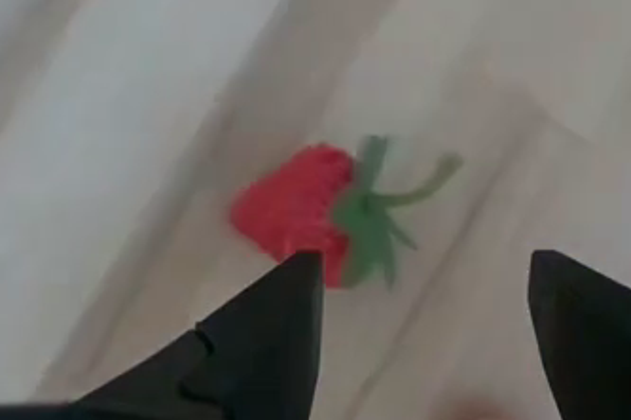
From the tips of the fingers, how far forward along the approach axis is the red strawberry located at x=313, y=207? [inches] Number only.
1.5
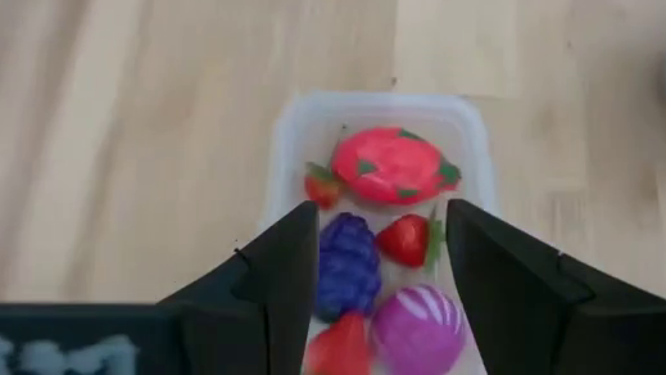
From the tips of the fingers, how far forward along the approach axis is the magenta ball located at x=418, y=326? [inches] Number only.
2.6
